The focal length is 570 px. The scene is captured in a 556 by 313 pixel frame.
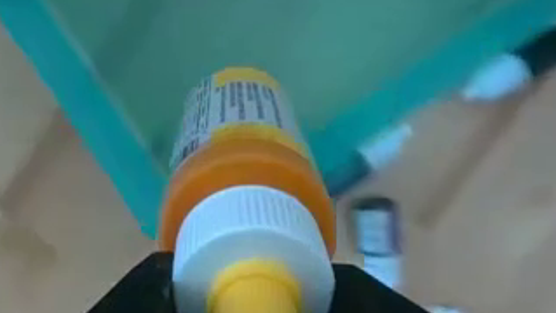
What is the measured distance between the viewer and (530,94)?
11.03 inches

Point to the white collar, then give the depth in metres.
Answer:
[201, 237], 0.089 metres

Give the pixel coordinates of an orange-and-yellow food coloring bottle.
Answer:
[236,178]

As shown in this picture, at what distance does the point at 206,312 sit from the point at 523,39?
0.225 meters

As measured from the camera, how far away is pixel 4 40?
0.814 feet

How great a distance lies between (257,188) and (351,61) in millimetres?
182

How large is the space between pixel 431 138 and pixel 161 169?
0.127 meters

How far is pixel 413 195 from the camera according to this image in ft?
0.910

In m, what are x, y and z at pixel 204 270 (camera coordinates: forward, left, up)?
(0.087, 0.012, -0.018)

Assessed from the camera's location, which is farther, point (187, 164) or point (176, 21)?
point (176, 21)

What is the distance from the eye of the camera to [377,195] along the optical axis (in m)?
0.275

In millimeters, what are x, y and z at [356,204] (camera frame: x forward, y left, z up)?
(272, -36, -23)

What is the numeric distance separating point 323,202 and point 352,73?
172 millimetres

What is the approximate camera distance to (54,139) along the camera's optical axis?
0.835 ft

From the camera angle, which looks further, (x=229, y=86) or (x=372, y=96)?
(x=372, y=96)

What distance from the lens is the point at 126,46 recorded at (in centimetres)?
25.5

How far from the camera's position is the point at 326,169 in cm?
25.6

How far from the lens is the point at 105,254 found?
26.2 centimetres
